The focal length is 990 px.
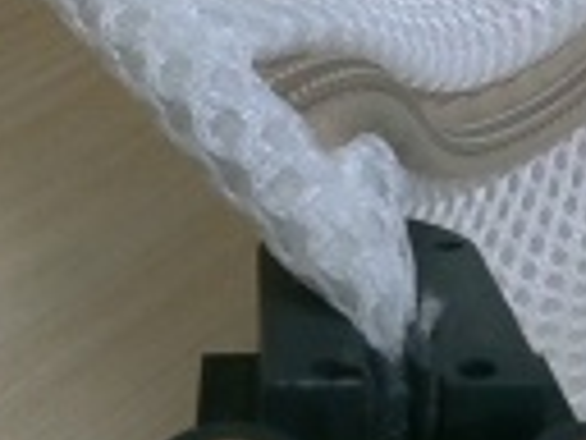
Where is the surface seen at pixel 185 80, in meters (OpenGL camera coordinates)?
(-0.010, 0.013, -0.091)

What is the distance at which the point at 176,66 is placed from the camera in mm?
92

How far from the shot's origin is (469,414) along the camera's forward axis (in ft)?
0.26

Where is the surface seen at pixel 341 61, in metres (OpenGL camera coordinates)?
(0.006, 0.020, -0.126)

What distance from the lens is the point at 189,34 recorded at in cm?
9.3

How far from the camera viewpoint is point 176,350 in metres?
0.14

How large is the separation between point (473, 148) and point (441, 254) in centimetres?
4.9

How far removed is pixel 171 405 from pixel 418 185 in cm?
4.7

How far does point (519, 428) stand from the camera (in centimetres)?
7.8

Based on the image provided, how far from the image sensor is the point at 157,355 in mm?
143

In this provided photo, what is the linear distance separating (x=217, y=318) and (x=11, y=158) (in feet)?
0.13

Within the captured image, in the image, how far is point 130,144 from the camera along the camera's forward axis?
6.18 inches

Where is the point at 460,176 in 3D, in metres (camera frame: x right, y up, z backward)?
(0.024, 0.006, -0.145)

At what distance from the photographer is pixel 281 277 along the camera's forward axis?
0.10 metres

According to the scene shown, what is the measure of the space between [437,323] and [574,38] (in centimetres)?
9.7

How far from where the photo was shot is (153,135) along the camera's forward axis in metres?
0.16
